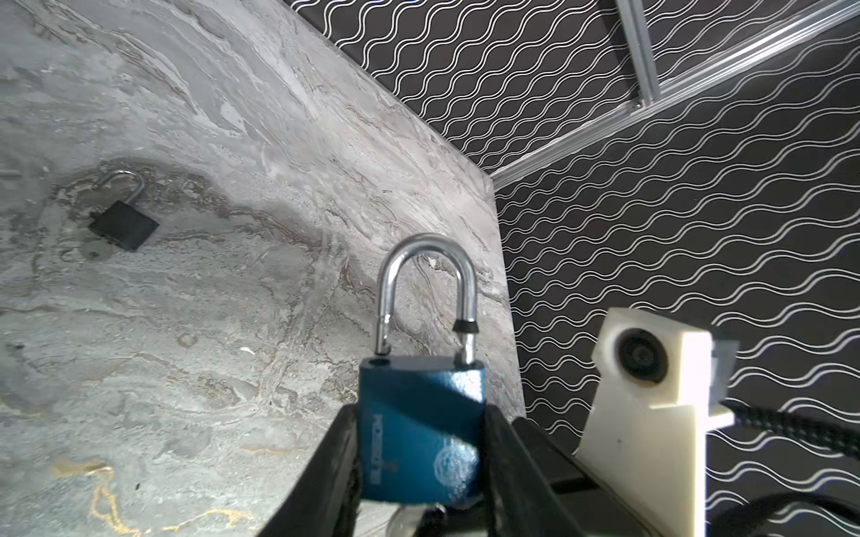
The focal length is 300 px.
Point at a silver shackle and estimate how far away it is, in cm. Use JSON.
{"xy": [422, 243], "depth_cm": 9.5}
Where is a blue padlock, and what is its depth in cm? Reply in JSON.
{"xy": [419, 394], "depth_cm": 8.4}
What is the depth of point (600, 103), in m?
0.700
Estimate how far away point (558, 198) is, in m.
0.784
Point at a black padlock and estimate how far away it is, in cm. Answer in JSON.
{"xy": [121, 224], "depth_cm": 24.3}
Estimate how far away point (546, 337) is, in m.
0.715
